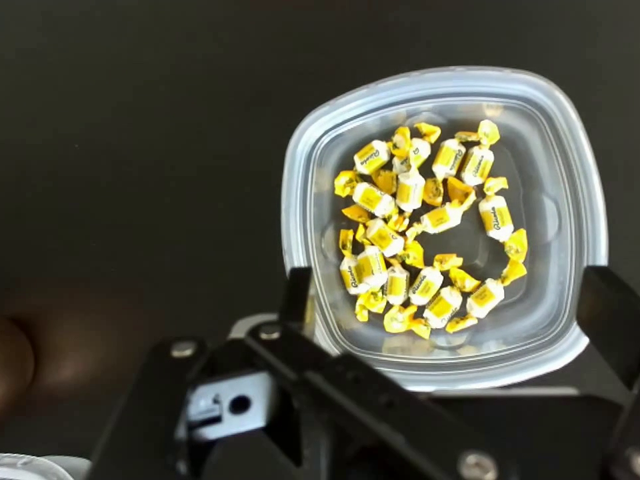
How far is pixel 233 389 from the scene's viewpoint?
0.114 metres

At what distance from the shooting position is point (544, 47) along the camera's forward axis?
28.7 cm

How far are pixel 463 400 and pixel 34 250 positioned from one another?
388 millimetres

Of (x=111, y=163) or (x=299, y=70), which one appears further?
(x=111, y=163)

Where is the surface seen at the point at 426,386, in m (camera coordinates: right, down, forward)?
(0.064, 0.088, 0.291)

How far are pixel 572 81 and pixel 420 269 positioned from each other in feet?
0.476

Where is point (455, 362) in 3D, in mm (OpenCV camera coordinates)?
(83, 75, 294)

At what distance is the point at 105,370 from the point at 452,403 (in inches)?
13.89

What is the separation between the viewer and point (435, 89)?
265mm

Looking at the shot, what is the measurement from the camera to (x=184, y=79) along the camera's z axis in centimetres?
35.3

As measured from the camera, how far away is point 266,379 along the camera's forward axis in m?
0.111

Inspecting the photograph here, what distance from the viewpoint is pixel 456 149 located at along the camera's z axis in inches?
11.16

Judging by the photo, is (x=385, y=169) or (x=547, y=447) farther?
(x=385, y=169)

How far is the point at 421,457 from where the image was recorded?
0.070 m

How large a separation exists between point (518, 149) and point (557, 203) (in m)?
0.042

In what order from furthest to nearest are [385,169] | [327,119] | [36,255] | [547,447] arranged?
[36,255]
[385,169]
[327,119]
[547,447]

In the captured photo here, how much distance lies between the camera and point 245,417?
0.387 feet

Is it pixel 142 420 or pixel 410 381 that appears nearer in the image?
pixel 142 420

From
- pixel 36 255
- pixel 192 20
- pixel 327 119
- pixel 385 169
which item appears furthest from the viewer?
pixel 36 255

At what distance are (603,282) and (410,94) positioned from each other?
6.31 inches

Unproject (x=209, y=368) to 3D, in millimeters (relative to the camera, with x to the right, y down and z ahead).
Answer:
(-24, 28, 109)

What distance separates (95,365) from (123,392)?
0.030m

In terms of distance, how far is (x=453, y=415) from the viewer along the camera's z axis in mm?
85
